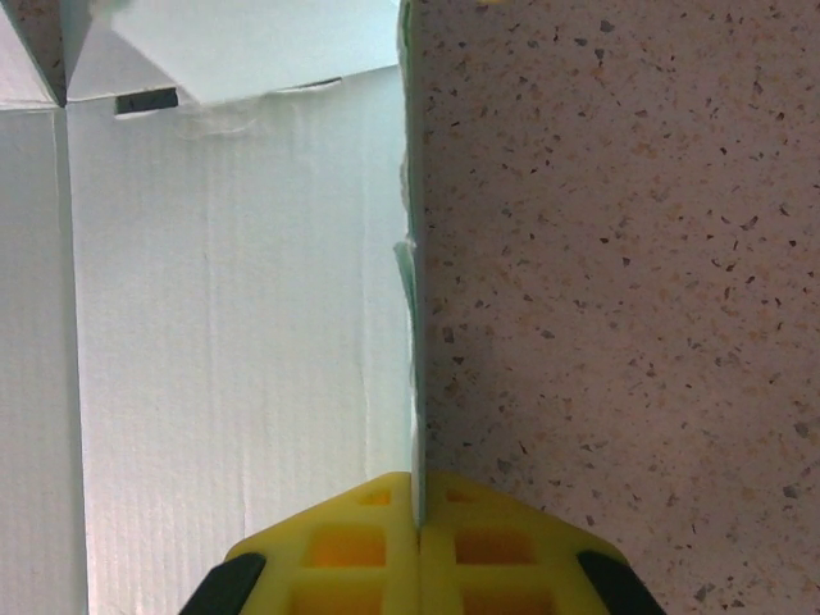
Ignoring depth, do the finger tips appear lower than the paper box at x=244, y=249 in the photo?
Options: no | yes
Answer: yes
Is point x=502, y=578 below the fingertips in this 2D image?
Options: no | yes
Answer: yes
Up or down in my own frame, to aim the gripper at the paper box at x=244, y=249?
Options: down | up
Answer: up
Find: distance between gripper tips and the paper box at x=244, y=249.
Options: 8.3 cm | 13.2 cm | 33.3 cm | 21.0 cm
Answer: 8.3 cm
